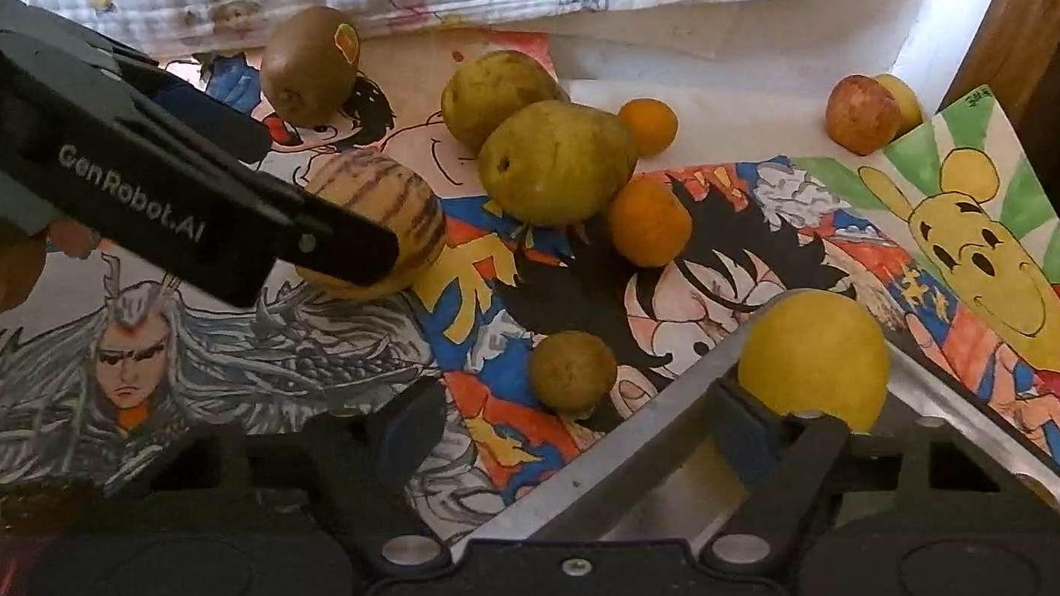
Prompt: Picture-wise, does getting the small fruit @ x=647, y=220 to the brown kiwi-like fruit @ x=309, y=61 require moving it down or up?
Response: Up

Prompt: For the yellow fruit @ x=815, y=353 to end up at the small fruit @ x=647, y=220, does it shift right or left?
Response: Left

Prompt: The camera is staying still. Which way should the striped tan melon move so it's centred from side to side in the photo?
Response: Right

Prompt: For the brown kiwi-like fruit @ x=309, y=61, the stationary target, which direction must the yellow fruit @ x=815, y=353 be moved horizontally in the image?
Response: Left

Prompt: From what you can see on screen, is the striped tan melon up or down from the yellow fruit @ x=815, y=353?
Response: Up

Prompt: Does the small fruit @ x=647, y=220 have a width larger than 19 millimeters? Yes or no?
Response: Yes

